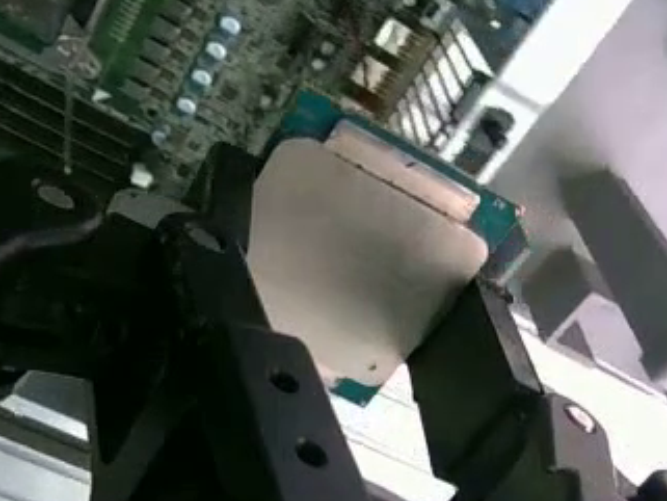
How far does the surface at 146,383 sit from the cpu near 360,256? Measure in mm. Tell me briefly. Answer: Looks like 55 mm.
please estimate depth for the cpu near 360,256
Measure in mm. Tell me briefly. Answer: I'd estimate 147 mm.
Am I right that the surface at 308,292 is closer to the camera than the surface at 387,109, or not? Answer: yes
